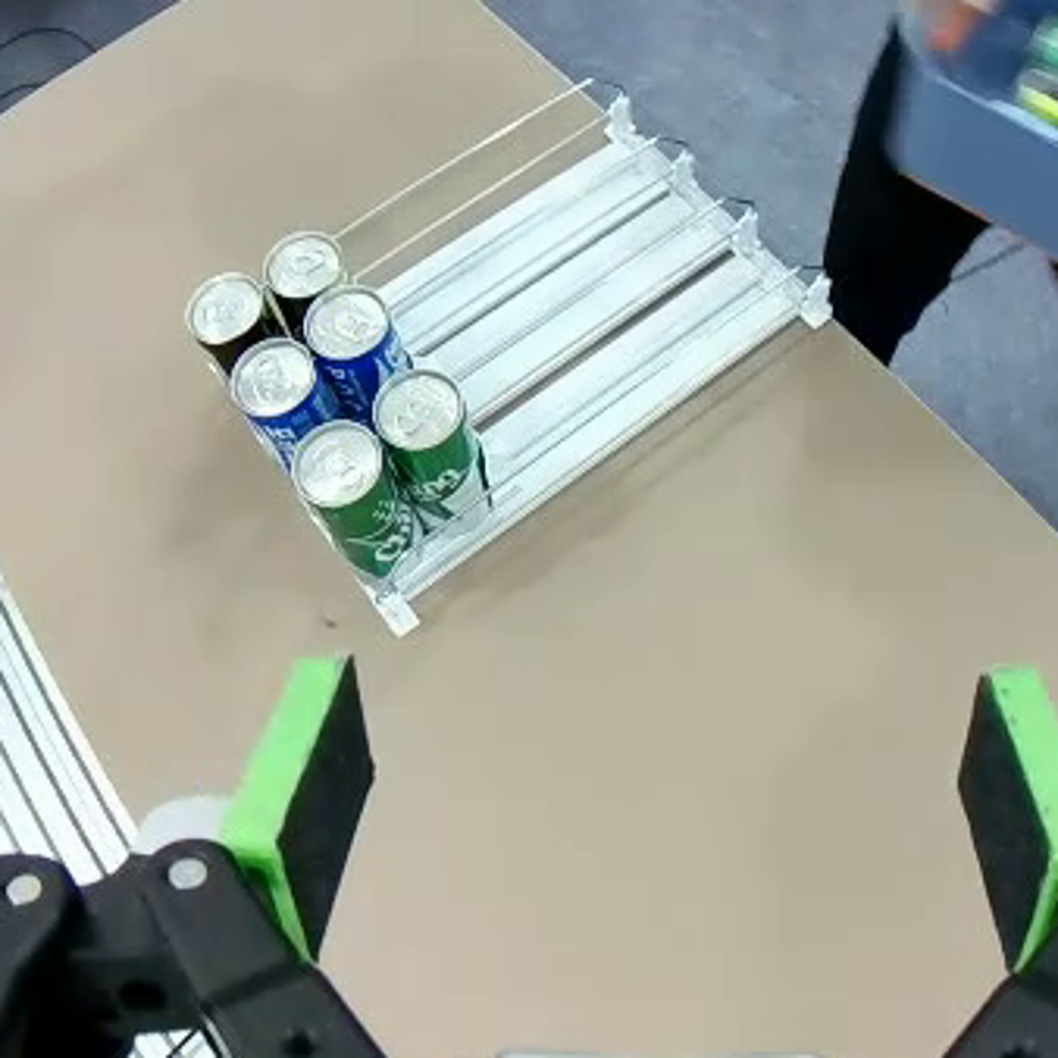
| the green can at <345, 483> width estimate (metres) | 0.046 |
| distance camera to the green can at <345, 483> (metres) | 0.598 |
